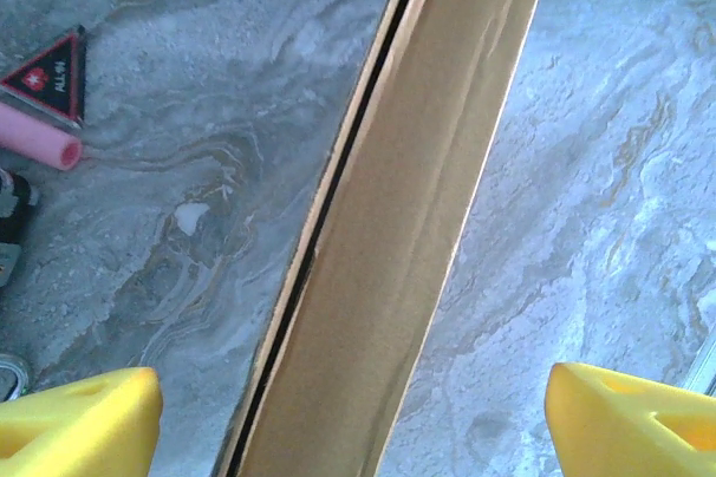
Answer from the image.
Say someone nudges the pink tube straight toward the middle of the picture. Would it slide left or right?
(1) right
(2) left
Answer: 1
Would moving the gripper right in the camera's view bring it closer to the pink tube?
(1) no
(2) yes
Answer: 1
